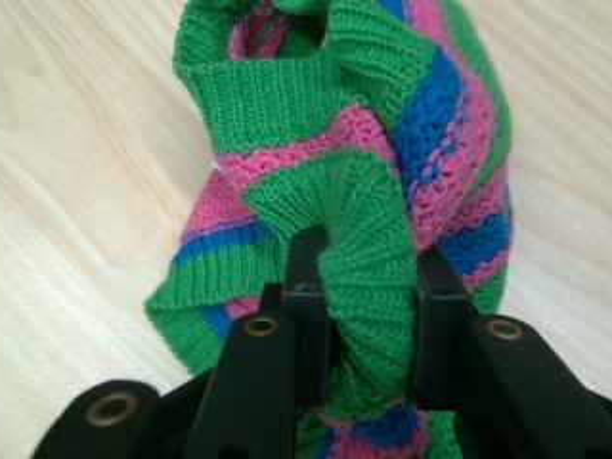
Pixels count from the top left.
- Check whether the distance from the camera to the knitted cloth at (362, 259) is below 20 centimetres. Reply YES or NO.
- YES
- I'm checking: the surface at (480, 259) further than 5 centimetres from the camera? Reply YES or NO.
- YES
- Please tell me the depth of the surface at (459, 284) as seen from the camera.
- 7.8 centimetres
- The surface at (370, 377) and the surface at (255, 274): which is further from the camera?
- the surface at (255, 274)
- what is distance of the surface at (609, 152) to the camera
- 15.3 centimetres
